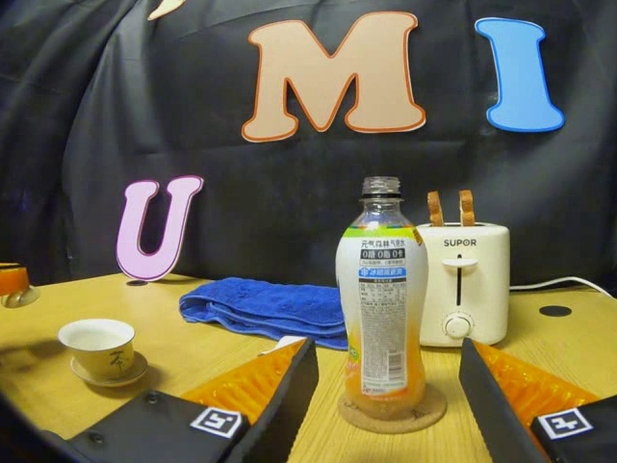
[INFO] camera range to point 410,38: 20 inches
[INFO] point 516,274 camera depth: 20 inches
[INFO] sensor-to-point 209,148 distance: 28 inches
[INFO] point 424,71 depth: 20 inches
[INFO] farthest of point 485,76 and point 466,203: point 485,76
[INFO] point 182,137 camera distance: 29 inches
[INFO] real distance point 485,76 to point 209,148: 26 inches
